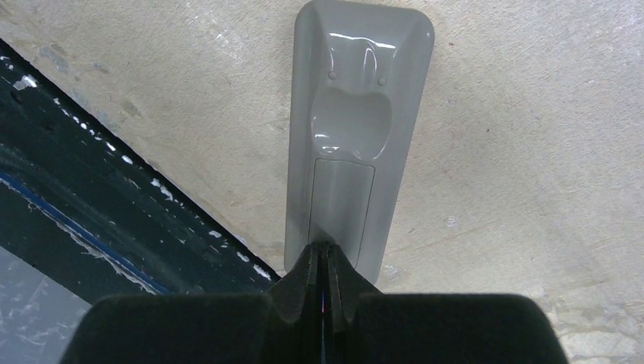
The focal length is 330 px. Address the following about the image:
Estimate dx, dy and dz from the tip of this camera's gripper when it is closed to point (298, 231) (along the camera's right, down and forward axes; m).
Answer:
(-0.012, -0.005, 0.009)

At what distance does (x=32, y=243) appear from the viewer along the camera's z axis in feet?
0.625

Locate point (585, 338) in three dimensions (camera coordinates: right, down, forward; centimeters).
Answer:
(15.4, 9.1, 19.5)

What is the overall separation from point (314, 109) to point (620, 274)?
0.593 ft

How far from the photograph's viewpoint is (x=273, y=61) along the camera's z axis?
0.447 ft

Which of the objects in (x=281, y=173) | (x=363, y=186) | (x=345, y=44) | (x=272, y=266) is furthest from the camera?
(x=272, y=266)

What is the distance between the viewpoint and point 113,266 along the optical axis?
0.194 m

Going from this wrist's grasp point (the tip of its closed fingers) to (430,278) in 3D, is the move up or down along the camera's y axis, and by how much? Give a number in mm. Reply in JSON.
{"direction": "down", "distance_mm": 25}

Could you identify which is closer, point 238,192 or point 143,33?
point 143,33

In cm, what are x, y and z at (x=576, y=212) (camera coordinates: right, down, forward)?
(11.9, 1.3, 15.6)

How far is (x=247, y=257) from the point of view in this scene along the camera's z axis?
0.615 ft

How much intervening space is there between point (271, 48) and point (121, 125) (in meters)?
0.084

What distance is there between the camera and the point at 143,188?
0.171 meters

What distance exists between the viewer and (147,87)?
14.7 cm

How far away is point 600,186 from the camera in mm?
148

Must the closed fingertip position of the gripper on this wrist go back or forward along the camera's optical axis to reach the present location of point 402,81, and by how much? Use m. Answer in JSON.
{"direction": "back", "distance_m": 0.033}

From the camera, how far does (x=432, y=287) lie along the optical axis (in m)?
0.186

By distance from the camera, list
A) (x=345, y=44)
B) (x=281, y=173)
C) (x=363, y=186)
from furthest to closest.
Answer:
(x=281, y=173) > (x=363, y=186) > (x=345, y=44)

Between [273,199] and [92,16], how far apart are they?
0.110 meters

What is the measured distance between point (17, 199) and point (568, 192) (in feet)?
0.922

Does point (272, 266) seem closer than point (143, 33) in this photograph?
No

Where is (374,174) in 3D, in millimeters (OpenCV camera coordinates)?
(19, -5, 132)

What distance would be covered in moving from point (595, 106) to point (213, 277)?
207 mm

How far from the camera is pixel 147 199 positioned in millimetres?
174

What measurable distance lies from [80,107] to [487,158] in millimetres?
191

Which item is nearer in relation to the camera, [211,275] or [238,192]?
[238,192]

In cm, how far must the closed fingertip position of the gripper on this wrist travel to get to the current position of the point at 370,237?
2.2
